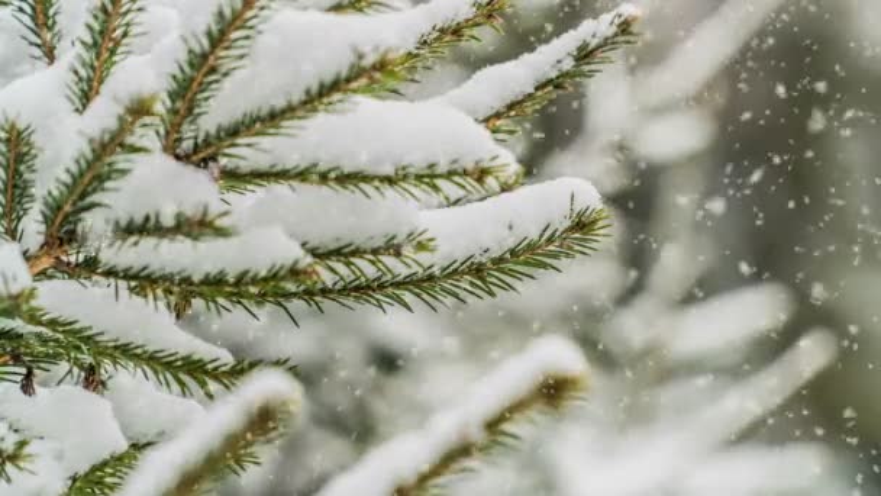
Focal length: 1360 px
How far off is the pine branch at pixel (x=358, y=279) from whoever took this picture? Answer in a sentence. The depth is 45.0 centimeters.
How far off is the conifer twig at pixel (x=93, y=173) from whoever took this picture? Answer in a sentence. The depth is 40.4 centimeters.
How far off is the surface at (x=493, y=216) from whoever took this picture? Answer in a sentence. The depth is 46.4 centimeters.
